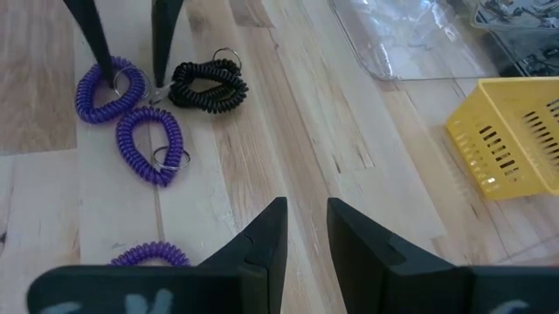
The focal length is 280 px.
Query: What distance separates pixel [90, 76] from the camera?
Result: Approx. 19.3 centimetres
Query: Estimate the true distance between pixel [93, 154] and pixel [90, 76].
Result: Approx. 5.7 centimetres
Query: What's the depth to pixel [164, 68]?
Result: Approx. 18.5 centimetres
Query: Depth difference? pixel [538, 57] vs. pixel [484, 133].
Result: Approx. 10.3 centimetres
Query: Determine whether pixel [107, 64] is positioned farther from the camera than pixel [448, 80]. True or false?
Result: False
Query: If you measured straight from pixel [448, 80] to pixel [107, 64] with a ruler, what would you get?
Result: Approx. 35.4 centimetres
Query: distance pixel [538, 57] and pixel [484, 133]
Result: Approx. 20.6 centimetres
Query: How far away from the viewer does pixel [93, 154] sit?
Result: Approx. 18.0 centimetres
